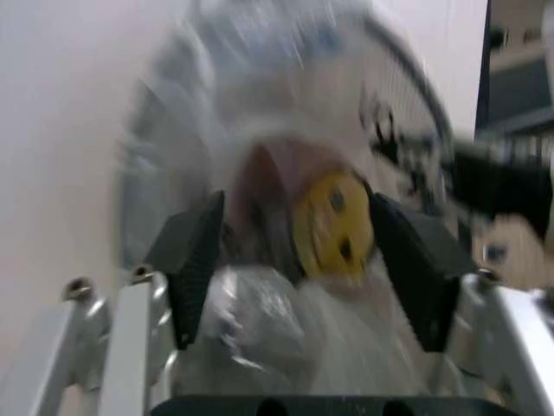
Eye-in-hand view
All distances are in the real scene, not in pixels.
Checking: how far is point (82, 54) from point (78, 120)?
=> 6.5 centimetres.
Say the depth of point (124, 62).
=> 38.3 centimetres.
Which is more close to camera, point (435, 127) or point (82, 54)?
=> Point (435, 127).
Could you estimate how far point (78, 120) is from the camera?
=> 37.9 centimetres.
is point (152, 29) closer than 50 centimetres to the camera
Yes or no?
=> Yes.
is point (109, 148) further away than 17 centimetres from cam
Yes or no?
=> Yes.
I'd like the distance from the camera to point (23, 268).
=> 40.0 centimetres.
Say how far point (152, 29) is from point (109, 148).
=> 14.1 centimetres.
